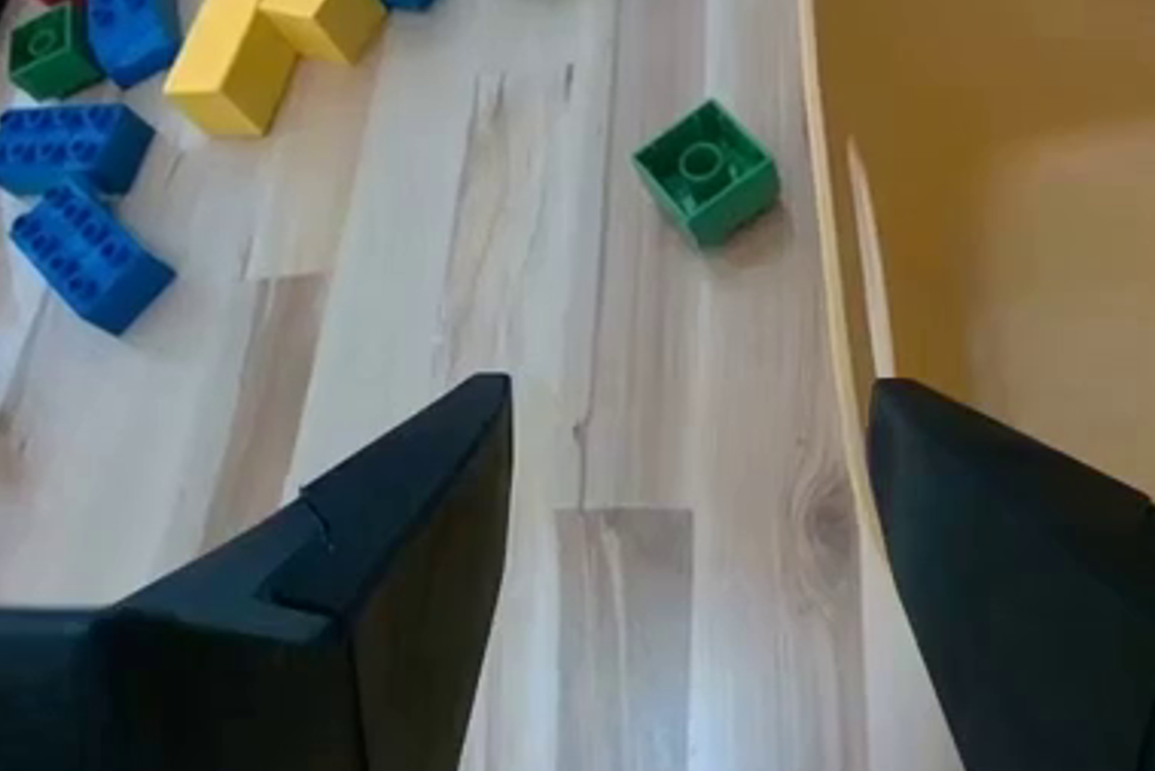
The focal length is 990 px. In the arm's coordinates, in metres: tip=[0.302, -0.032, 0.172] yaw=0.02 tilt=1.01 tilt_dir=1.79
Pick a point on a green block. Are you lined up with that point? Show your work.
Green block: pixel (705, 166)
Where the gripper would land if it went straight down: (856, 710)
Offset right in the image ≈ -0.021 m
Offset up in the image ≈ 0.149 m
Image right, in the arm's axes = (cos(yaw), sin(yaw)) = (cos(0.02), sin(0.02)) = (1.000, 0.020)
Image up, in the arm's axes = (-sin(yaw), cos(yaw)) = (-0.020, 1.000)
Move = offset right * image right + offset up * image up = -0.021 * (1.000, 0.020) + 0.149 * (-0.020, 1.000) = (-0.024, 0.149) m
Target = tip + move = (0.302, -0.032) + (-0.024, 0.149) = (0.278, 0.117) m
Length of the move = sqrt((-0.024)^2 + 0.149^2) = 0.151 m
Lined up (within 0.02 m)? 0.151 >= 0.02, so no
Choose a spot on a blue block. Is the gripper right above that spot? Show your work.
Blue block: pixel (74, 242)
Where the gripper would land if it went straight down: (856, 710)
Offset right in the image ≈ -0.256 m
Offset up in the image ≈ 0.166 m
Image right, in the arm's axes = (cos(yaw), sin(yaw)) = (cos(0.02), sin(0.02)) = (1.000, 0.020)
Image up, in the arm's axes = (-sin(yaw), cos(yaw)) = (-0.020, 1.000)
Move = offset right * image right + offset up * image up = -0.256 * (1.000, 0.020) + 0.166 * (-0.020, 1.000) = (-0.259, 0.161) m
Target = tip + move = (0.302, -0.032) + (-0.259, 0.161) = (0.043, 0.129) m
Length of the move = sqrt((-0.259)^2 + 0.161^2) = 0.305 m
Lined up (within 0.02 m)? 0.305 >= 0.02, so no
